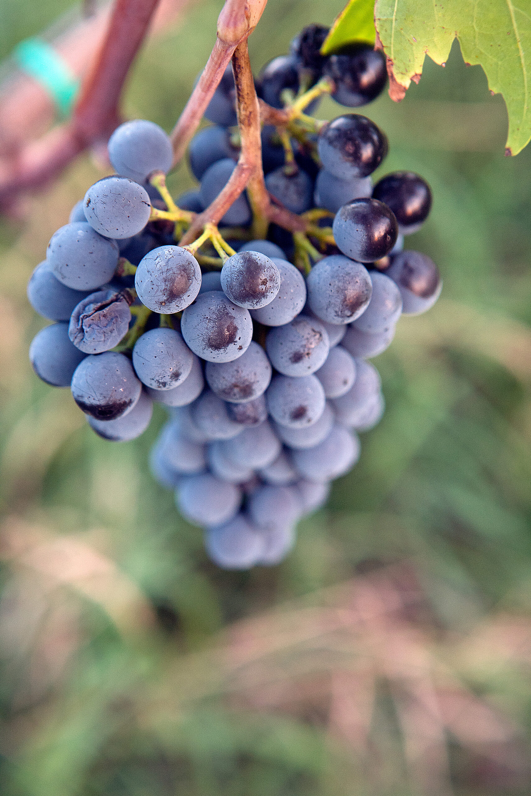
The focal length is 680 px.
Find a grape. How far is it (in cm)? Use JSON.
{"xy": [216, 328], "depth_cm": 12.6}
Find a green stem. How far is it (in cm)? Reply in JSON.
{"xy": [135, 329], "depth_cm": 13.8}
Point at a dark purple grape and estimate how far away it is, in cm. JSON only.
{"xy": [352, 146], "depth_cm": 13.3}
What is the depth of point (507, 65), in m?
0.13
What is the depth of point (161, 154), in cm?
13.9
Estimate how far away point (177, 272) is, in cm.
12.0
